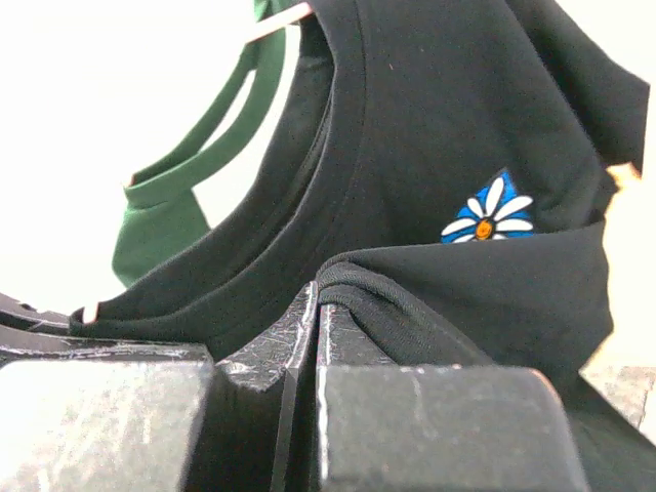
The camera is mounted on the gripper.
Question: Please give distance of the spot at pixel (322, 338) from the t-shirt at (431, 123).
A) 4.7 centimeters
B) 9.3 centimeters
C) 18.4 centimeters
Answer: C

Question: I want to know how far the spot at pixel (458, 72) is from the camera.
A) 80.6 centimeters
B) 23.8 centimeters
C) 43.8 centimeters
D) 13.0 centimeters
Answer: B

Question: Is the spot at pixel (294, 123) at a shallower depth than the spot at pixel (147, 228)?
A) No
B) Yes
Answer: B

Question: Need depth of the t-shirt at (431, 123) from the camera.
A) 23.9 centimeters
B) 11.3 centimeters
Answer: A

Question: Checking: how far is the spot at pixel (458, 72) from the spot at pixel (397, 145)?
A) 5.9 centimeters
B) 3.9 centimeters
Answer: A

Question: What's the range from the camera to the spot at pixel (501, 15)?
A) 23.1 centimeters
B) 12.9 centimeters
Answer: A

